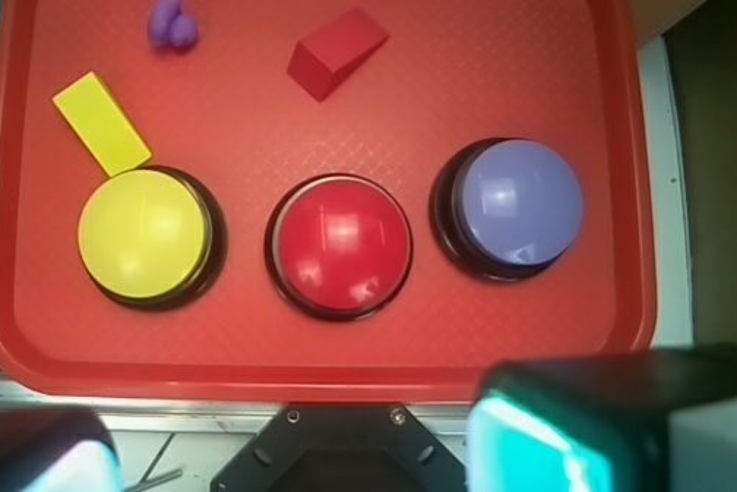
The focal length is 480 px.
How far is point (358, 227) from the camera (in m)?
0.26
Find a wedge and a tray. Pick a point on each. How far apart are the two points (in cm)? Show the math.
Wedge: at (339, 50), depth ~ 28.7 cm
Tray: at (616, 126), depth ~ 29.9 cm
Offset in the image plane ~ 18.4 cm
Depth offset = 29.9 - 28.7 = 1.2 cm
Distance = sqrt(offset in the image plane**2 + depth offset**2) = sqrt(18.4**2 + 1.2**2) = 18.4 cm
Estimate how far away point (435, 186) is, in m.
0.29
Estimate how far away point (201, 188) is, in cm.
27.8
